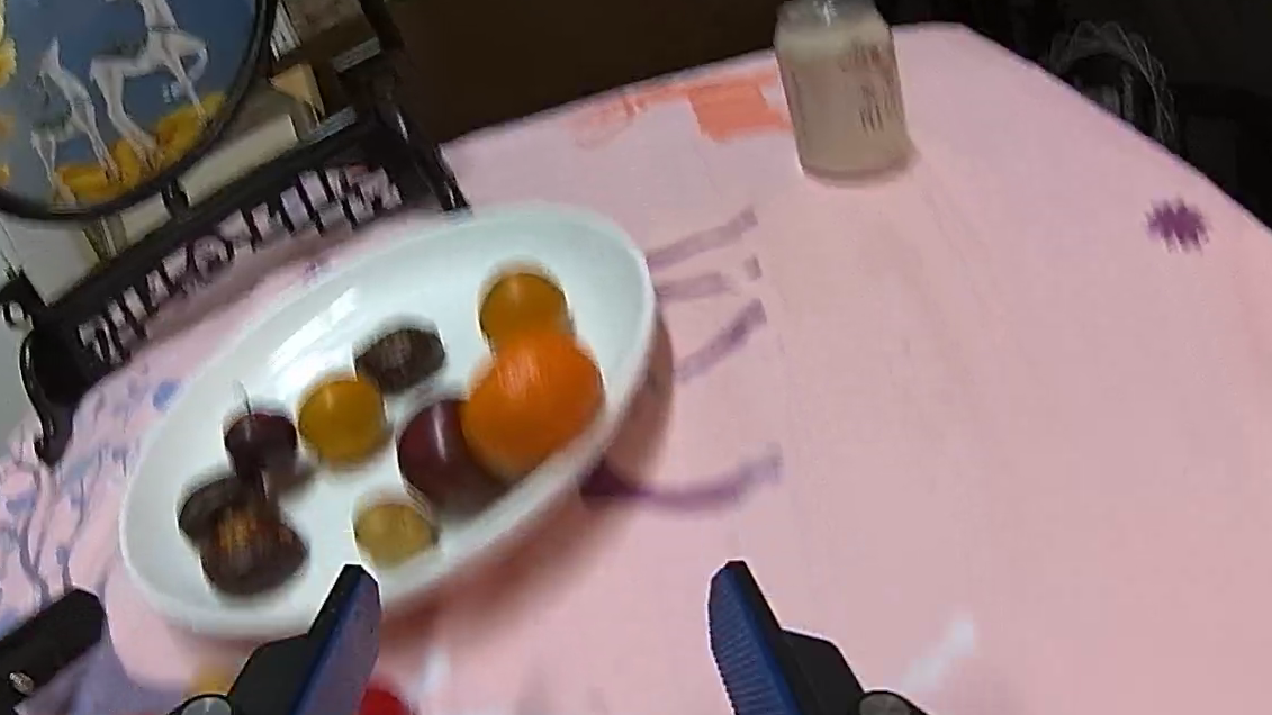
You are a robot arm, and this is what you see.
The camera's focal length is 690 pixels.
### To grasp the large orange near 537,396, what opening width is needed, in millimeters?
45

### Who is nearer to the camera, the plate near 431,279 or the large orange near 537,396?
large orange

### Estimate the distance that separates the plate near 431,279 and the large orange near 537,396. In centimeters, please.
19.9

